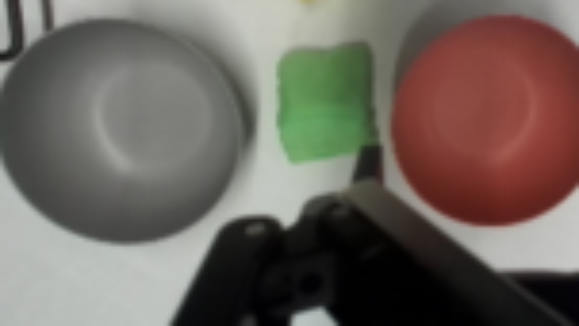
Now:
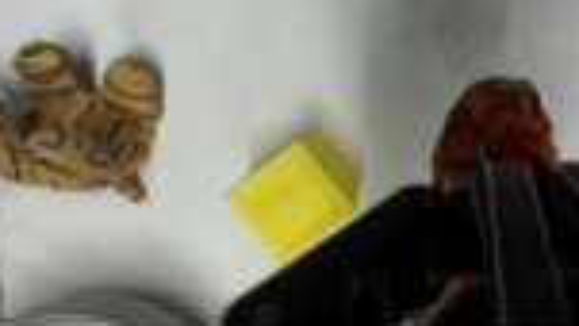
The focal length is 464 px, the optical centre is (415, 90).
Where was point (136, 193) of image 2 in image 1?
out of view
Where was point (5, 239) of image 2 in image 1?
out of view
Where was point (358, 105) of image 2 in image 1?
out of view
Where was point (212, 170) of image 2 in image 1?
out of view
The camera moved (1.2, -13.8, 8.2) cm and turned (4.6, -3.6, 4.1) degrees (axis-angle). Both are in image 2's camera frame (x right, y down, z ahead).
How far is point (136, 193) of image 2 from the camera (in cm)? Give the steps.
Match in image 1: out of view, so can't triangulate
Estimated depth ≈ 31.0 cm
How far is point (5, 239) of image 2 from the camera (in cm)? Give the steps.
Match in image 1: out of view, so can't triangulate
Estimated depth ≈ 31.8 cm
